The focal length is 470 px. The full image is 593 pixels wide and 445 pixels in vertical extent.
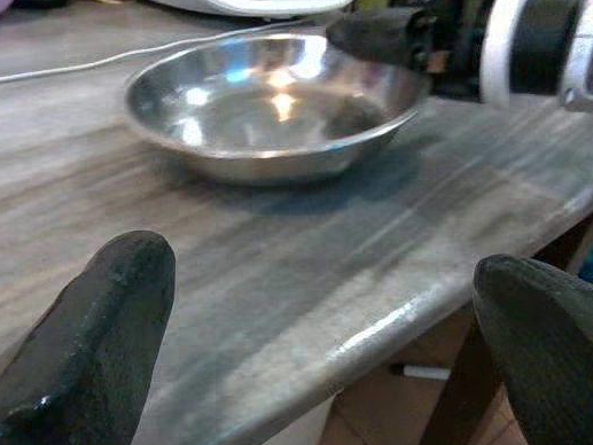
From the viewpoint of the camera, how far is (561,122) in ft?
1.039

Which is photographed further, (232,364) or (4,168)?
(4,168)

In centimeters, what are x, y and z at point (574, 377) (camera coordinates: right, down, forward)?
(4.1, 2.3, 6.8)

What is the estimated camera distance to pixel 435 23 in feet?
0.772

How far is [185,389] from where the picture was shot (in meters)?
0.130

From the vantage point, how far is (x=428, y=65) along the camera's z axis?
24.3 cm

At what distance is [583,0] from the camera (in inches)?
7.88

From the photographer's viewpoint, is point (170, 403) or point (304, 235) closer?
point (170, 403)

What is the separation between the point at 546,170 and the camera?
0.254m

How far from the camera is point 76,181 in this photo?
214 mm

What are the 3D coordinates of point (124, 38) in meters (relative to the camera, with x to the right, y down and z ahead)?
(-0.156, -0.167, 0.423)

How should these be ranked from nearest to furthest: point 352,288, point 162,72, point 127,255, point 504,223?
point 127,255 < point 352,288 < point 504,223 < point 162,72

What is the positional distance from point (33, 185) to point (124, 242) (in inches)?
5.95

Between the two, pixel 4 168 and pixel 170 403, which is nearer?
pixel 170 403

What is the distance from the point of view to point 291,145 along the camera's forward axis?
0.249 metres

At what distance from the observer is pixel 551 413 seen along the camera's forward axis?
0.074 m

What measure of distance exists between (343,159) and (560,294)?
144 mm

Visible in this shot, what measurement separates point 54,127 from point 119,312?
8.95 inches

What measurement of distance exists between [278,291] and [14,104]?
0.734 feet

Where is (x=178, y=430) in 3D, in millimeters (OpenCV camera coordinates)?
(-31, 55, 121)

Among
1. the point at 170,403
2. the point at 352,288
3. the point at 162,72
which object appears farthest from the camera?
the point at 162,72

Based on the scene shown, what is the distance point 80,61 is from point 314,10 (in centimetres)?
28.0
